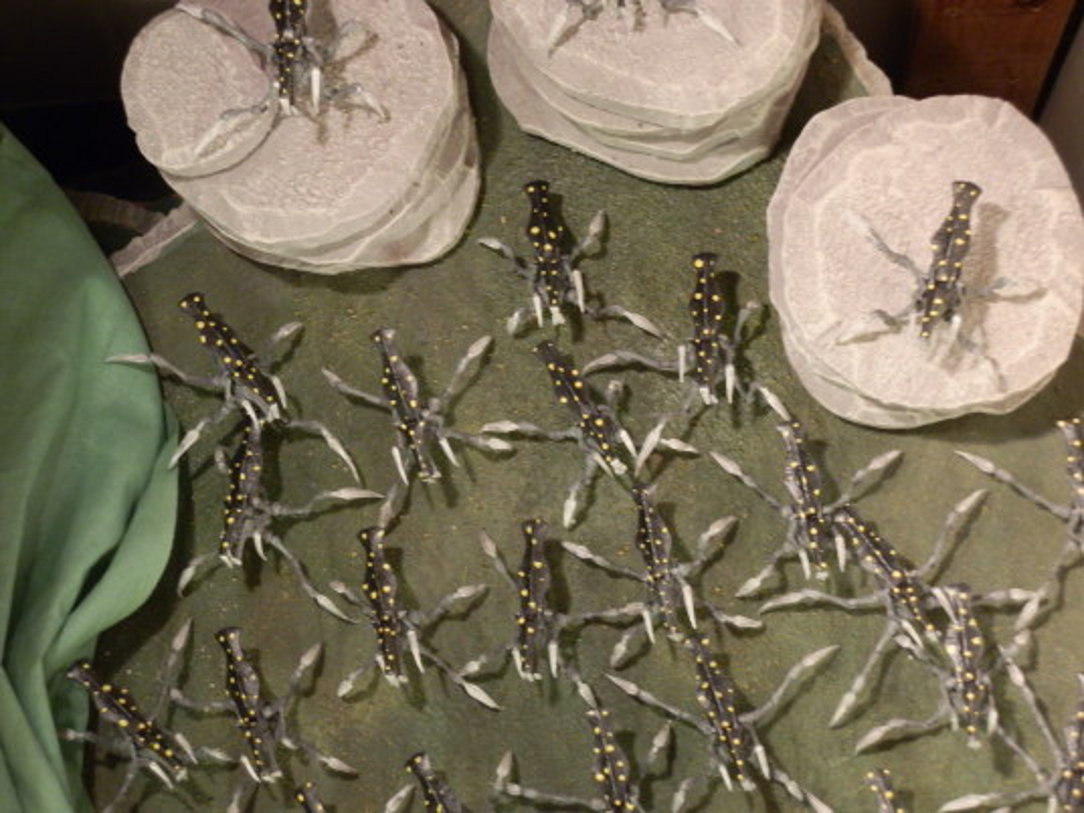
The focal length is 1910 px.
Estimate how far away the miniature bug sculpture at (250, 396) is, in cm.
78.3
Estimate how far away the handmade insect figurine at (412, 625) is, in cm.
74.4
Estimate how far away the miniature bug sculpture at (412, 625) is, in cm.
74.4
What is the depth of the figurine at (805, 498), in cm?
76.5
